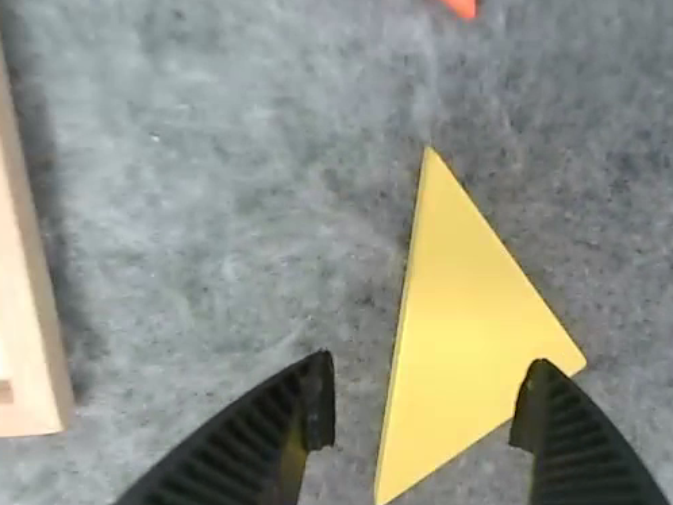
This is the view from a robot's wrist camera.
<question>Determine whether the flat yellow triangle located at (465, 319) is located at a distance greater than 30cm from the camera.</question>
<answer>no</answer>
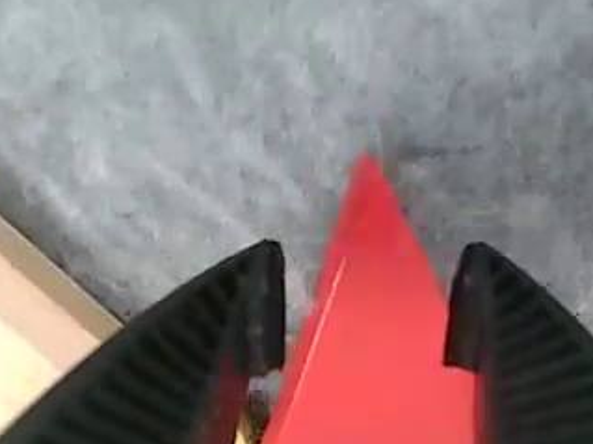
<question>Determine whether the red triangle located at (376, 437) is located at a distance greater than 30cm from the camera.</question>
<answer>no</answer>
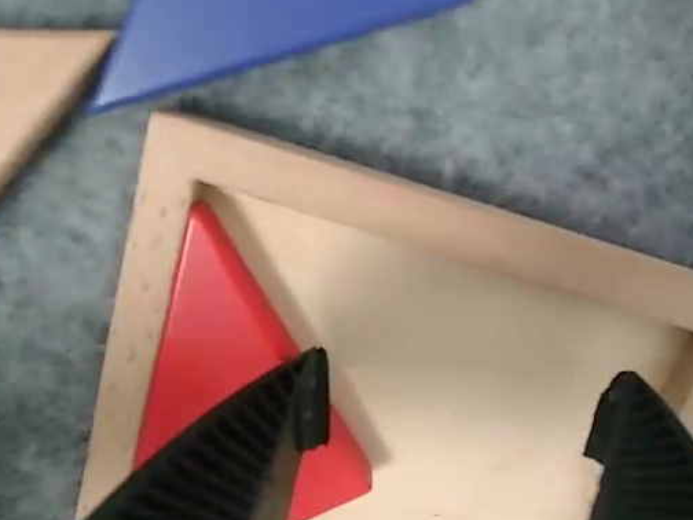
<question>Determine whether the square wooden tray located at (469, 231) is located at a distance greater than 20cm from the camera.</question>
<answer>no</answer>
